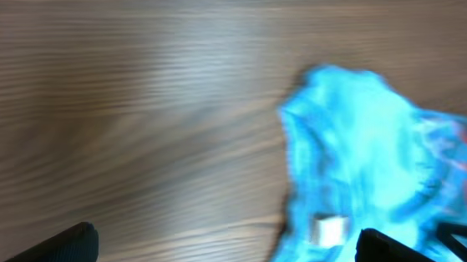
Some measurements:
tool tip to the blue fabric at pixel (x=392, y=161) along axis:
190 mm
lateral move to align with the blue fabric at pixel (x=392, y=161):
right: 182 mm
